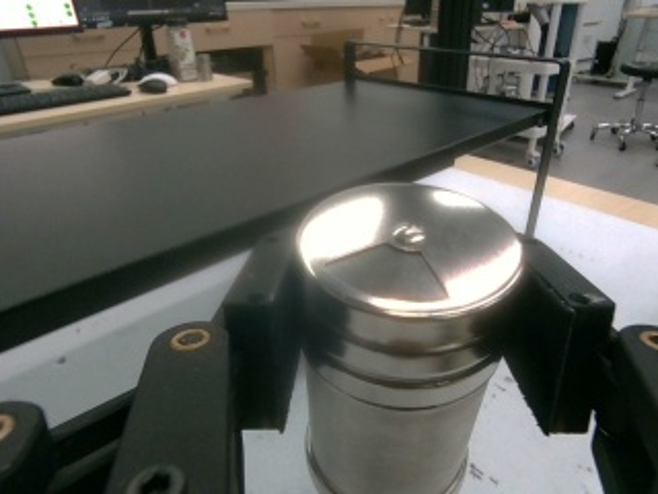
lens-to-point (566, 221) distance:
48.0 cm
point (410, 110) distance from viewpoint:
32.5 cm
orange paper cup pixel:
orange paper cup not found
